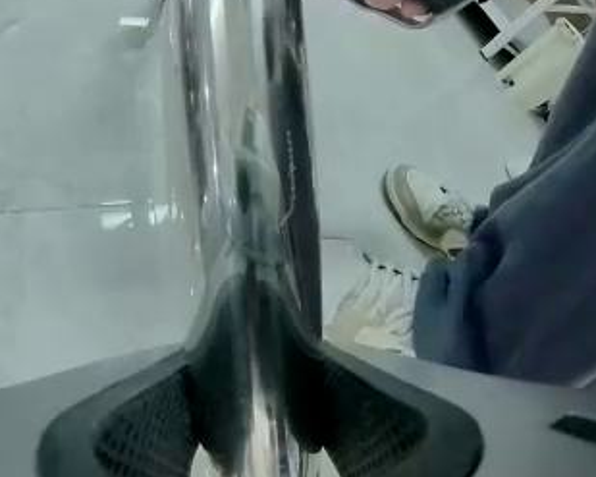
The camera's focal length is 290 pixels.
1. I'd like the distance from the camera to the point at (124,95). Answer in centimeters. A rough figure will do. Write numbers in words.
twenty-six centimetres
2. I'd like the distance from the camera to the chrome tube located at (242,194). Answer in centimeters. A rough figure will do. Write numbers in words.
eight centimetres
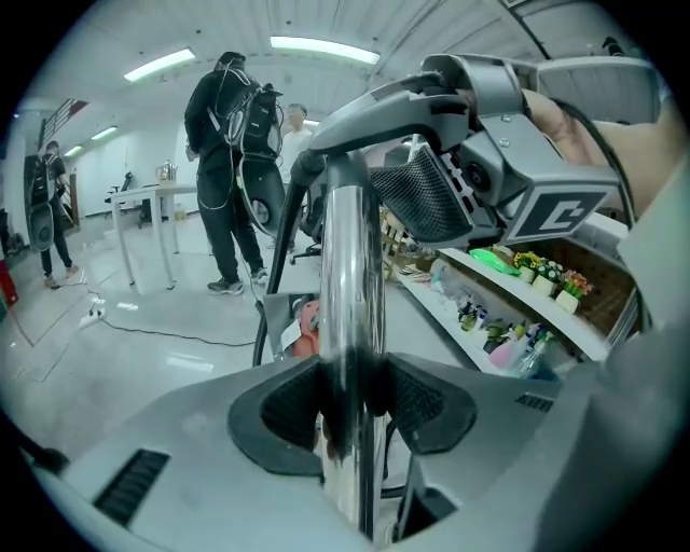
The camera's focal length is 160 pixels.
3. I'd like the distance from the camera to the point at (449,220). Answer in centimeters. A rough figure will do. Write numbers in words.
ten centimetres
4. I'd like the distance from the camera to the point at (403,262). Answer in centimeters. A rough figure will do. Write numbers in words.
one hundred fifty-seven centimetres
